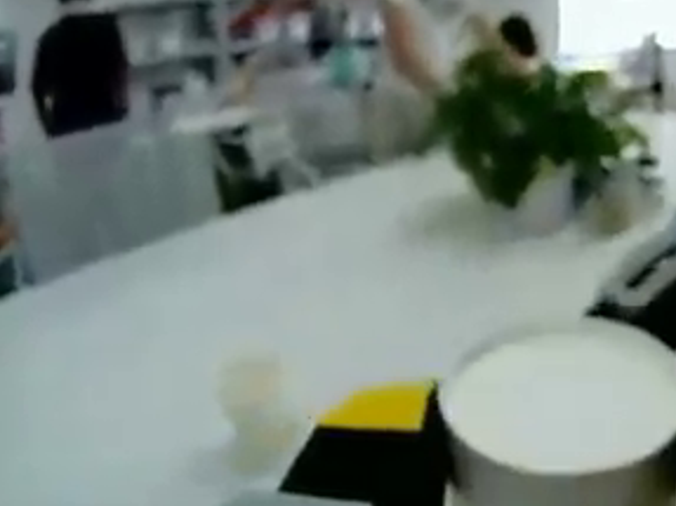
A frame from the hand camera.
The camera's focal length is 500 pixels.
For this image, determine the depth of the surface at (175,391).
approx. 23.0 inches

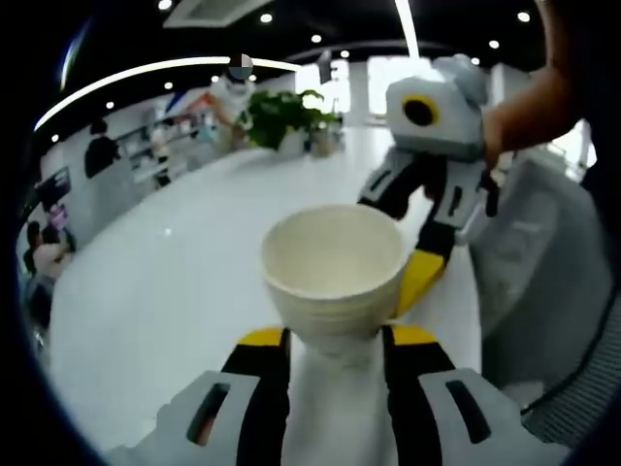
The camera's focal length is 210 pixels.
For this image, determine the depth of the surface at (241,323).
approx. 7.3 inches

